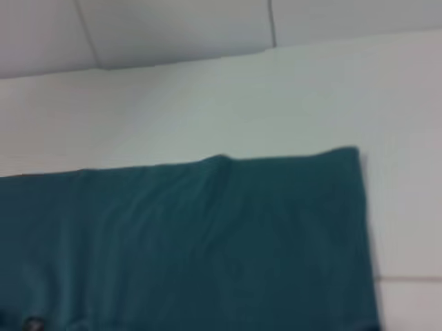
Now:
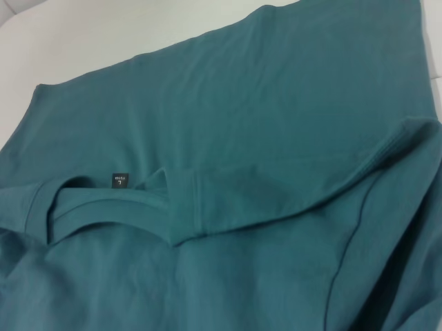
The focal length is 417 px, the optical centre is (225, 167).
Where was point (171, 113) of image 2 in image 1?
[108, 248]
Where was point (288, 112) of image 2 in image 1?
[233, 279]
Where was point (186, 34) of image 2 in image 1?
[141, 159]
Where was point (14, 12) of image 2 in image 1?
out of view
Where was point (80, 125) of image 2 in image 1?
[1, 236]
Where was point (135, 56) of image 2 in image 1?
[82, 169]
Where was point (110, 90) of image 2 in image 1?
[46, 202]
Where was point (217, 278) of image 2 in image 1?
out of view
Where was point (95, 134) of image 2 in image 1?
[16, 252]
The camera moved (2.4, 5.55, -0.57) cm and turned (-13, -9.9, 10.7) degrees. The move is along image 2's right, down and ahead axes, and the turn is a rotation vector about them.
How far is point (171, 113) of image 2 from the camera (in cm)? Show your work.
In image 1: (108, 248)
Lens distortion: small
With the camera's turn undone = (108, 248) rotated by (13, 9.9, -10.7) degrees = (192, 164)
Shift in y = 164 - 113 = 51 px
Pixels from centre = 164 - 167 = -3 px
Depth = (focal length · move down - pixels from centre · move ahead) / shift = (417 · 5.55 - (-3) · (-0.57)) / 51 = (2314.35 - 1.71) / 51 = 2312.64 / 51 = 45.3 cm
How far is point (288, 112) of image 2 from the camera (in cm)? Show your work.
In image 1: (233, 279)
Lens distortion: small
With the camera's turn undone = (233, 279) rotated by (13, 9.9, -10.7) degrees = (316, 173)
Shift in y = 173 - 112 = 61 px
Pixels from centre = 173 - 167 = 6 px
Depth = (focal length · move down - pixels from centre · move ahead) / shift = (417 · 5.55 - 6 · (-0.57)) / 61 = (2314.35 - (-3.42)) / 61 = 2317.77 / 61 = 38.0 cm
